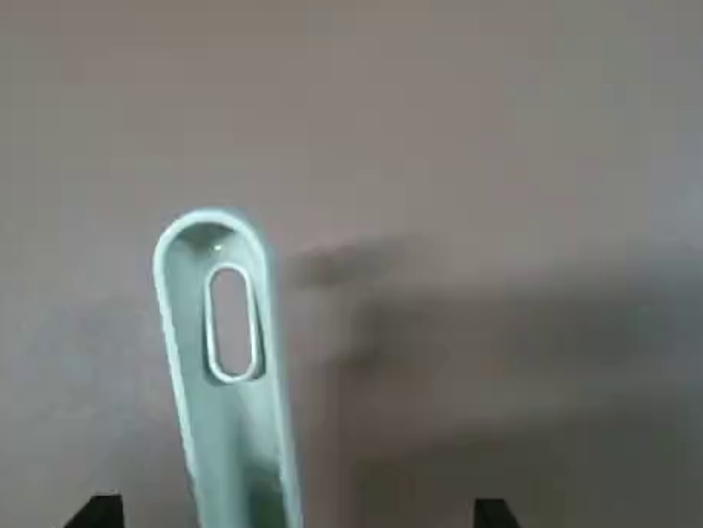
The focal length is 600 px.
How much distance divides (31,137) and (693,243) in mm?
282

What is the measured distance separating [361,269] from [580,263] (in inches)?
3.52

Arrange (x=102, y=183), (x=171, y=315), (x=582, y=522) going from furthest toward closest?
(x=102, y=183) > (x=582, y=522) > (x=171, y=315)

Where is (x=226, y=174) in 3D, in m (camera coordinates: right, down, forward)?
(-0.053, -0.038, 0.254)

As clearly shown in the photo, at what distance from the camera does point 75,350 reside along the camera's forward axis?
0.246 metres

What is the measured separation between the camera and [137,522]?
0.776ft

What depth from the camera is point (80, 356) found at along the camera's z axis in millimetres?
246

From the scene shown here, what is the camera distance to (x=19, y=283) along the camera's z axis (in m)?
0.251

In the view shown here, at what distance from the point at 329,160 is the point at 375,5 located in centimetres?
7.0

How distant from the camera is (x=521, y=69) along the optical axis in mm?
256

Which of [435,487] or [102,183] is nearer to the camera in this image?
[435,487]

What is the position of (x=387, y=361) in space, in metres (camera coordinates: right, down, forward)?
(0.015, 0.040, 0.242)

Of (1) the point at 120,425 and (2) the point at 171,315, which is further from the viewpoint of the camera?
(1) the point at 120,425

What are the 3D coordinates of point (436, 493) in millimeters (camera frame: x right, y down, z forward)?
(35, 93, 235)

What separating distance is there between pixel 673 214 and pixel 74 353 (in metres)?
0.255

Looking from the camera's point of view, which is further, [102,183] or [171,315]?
[102,183]

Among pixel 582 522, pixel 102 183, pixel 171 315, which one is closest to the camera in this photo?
pixel 171 315

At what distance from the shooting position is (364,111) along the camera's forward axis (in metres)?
0.256

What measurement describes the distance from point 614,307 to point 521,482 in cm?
8.0

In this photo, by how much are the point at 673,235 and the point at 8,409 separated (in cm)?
28.6

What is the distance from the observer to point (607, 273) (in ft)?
0.802

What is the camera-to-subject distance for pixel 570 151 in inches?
9.90

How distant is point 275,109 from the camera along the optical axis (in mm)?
257
